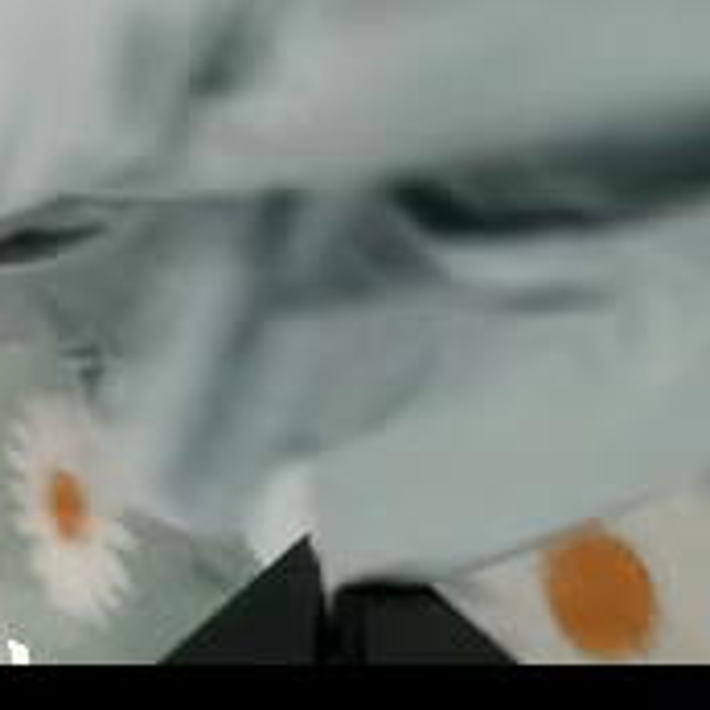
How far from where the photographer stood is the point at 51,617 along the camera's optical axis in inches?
21.18

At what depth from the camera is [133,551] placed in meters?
0.473

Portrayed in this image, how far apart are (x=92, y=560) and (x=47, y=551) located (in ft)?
0.162

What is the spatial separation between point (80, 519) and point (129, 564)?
50 mm

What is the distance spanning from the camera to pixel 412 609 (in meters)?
0.149

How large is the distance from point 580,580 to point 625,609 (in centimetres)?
1.7

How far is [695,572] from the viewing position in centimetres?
27.4

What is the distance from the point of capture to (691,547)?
10.78 inches

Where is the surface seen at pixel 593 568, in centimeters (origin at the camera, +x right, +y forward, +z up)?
(7.5, 30.0, -6.8)

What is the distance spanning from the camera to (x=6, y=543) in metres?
0.571

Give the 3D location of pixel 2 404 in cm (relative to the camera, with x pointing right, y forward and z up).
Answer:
(-21.4, 56.4, -3.0)

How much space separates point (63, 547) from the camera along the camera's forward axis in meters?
0.523

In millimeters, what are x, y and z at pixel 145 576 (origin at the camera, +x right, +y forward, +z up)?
(-105, 467, -111)

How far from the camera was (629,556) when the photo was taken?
11.41 inches

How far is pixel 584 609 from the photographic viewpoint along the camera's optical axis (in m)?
0.302
